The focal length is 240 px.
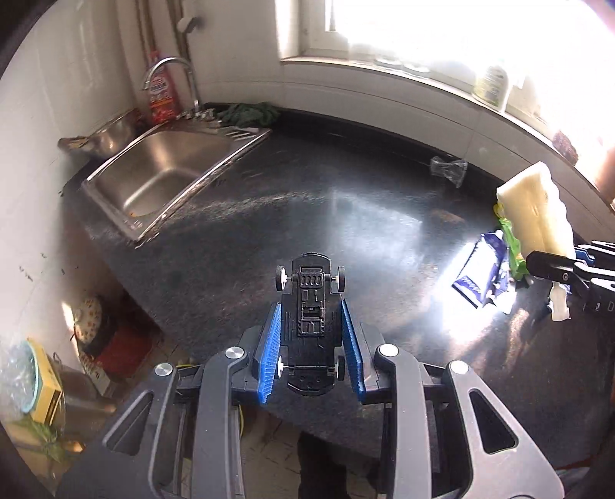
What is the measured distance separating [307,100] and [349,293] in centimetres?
46.4

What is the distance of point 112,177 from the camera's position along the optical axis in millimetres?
533

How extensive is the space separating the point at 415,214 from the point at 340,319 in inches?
11.76

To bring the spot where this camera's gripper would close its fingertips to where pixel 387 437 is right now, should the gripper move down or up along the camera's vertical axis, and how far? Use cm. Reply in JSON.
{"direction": "down", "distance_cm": 1.7}

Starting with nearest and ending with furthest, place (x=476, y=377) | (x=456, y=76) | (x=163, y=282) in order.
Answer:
(x=476, y=377) → (x=163, y=282) → (x=456, y=76)

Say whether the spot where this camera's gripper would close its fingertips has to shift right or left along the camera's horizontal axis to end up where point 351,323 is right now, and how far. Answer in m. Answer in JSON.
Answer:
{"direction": "right", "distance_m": 0.019}

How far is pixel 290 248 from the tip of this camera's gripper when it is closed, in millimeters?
187

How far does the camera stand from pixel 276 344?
10.2cm

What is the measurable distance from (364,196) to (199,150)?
0.513 metres

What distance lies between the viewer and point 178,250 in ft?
1.021

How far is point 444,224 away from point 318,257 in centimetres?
30.5

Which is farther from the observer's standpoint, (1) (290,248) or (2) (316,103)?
(2) (316,103)

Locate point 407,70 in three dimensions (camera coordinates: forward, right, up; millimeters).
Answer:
(351, 204, 369)

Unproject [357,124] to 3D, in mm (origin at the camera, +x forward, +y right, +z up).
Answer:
(469, 109, 277)

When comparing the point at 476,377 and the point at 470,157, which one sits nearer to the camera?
the point at 476,377

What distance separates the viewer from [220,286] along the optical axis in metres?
0.278

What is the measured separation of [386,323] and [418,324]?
0.132ft

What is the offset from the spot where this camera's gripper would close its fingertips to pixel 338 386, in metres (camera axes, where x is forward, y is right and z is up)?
(0.079, 0.030, -0.105)

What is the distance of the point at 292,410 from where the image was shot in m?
0.194

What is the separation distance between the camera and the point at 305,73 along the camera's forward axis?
43.0 centimetres

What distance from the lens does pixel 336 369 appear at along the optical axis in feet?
0.353

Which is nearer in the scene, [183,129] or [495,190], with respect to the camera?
[495,190]

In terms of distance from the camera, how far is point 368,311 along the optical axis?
0.259 metres

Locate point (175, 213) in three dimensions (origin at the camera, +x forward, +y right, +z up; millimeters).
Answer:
(359, -231, 61)

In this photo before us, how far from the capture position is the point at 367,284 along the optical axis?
28.0 centimetres

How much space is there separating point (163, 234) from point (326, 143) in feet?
1.239

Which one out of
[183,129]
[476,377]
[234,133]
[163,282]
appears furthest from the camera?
[183,129]
